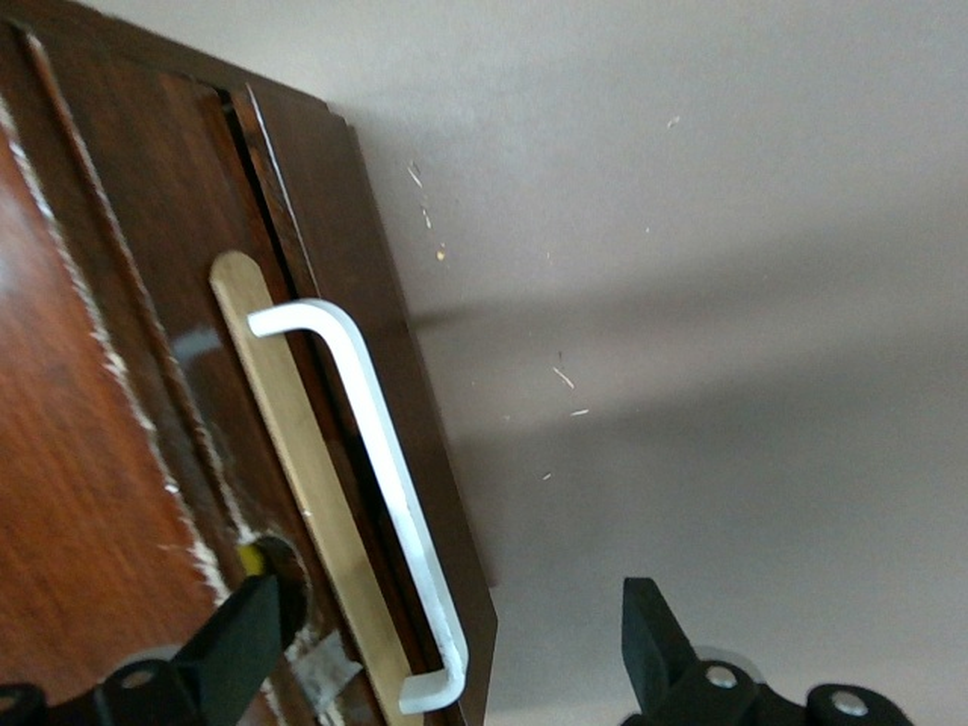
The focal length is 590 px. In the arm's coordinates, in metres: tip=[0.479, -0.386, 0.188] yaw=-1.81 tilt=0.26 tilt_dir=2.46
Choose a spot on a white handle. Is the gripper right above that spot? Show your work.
White handle: pixel (428, 691)
Where the gripper would land: (508, 370)
Offset right in the image ≈ -0.017 m
Offset up in the image ≈ -0.076 m
Image right, in the arm's axes = (cos(yaw), sin(yaw)) = (cos(-1.81), sin(-1.81)) = (-0.237, -0.972)
Image up, in the arm's axes = (-sin(yaw), cos(yaw)) = (0.972, -0.237)
Move = offset right × image right + offset up × image up = -0.017 × (-0.237, -0.972) + (-0.076) × (0.972, -0.237) = (-0.070, 0.035) m
Goal = tip + move = (0.479, -0.386) + (-0.070, 0.035) = (0.409, -0.351) m
Length of the move = √((-0.070)² + 0.035²) = 0.078 m
Lined up (within 0.02 m)? 0.078 ≥ 0.02, so no
